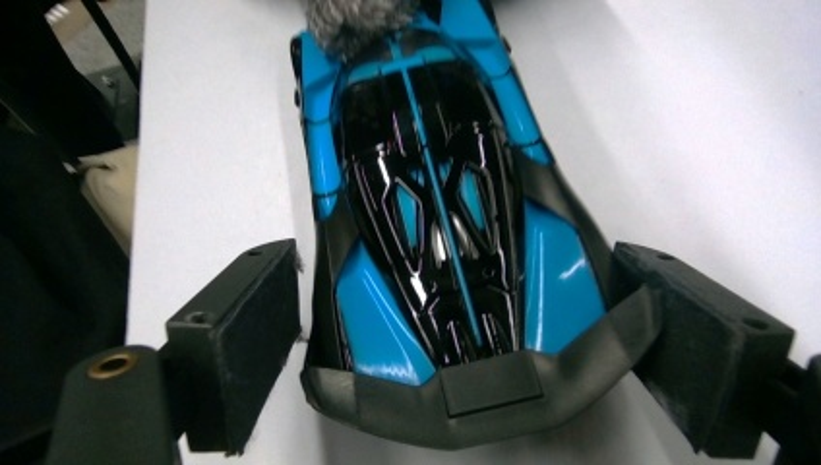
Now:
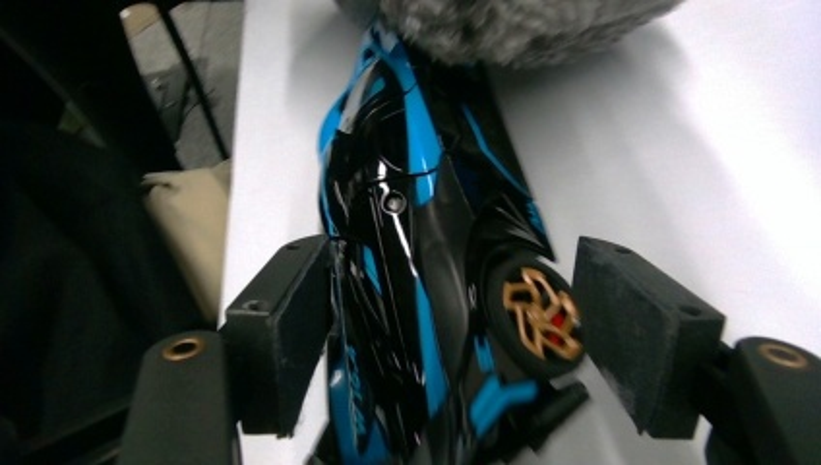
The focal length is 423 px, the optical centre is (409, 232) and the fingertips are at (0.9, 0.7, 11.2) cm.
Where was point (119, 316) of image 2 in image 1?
[51, 298]
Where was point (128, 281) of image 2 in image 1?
[62, 263]
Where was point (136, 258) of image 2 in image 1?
[69, 239]
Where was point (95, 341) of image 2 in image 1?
[27, 325]
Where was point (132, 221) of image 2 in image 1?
[62, 202]
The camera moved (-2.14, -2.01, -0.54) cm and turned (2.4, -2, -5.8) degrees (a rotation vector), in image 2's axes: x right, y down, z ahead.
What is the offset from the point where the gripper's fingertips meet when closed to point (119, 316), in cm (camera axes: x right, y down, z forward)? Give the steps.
Match in image 1: (51, 298)
Lens distortion: small
Corrected for the turn = (51, 298) rotated by (-2.4, 2, 5.8) degrees = (68, 279)
Parallax in x = 68 - 119 = -51 px
Pixels from centre = 68 - 409 = -341 px
Depth = (focal length × move right - pixels from centre × move ahead) / parallax = (423 × (-2.14) - (-341) × (-0.54)) / (-51) = (-905.22 - 184.14) / (-51) = -1089.36 / (-51) = 21.4 cm
Right of the camera ≈ -14.9 cm
Down from the camera ≈ 4.3 cm
From the fingertips = (right, down, depth) - fingertips = (-14.9, 4.3, 21.4) - (0.9, 0.7, 11.2) = (-15.8, 3.6, 10.2) cm
Between the fingers? no
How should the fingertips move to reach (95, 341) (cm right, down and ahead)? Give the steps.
Match in image 1: (27, 325)
Lens distortion: small
Corrected for the turn = (27, 325) rotated by (-2.4, 2, 5.8) degrees = (42, 303)
Parallax in x = 42 - 95 = -53 px
Pixels from centre = 42 - 409 = -367 px
Depth = (focal length × move right - pixels from centre × move ahead) / parallax = (423 × (-2.14) - (-367) × (-0.54)) / (-53) = (-905.22 - 198.18) / (-53) = -1103.4 / (-53) = 20.8 cm
Right of the camera ≈ -15.6 cm
Down from the camera ≈ 5.5 cm
From the fingertips = (right, down, depth) - fingertips = (-15.6, 5.5, 20.8) - (0.9, 0.7, 11.2) = (-16.5, 4.8, 9.6) cm
Between the fingers? no
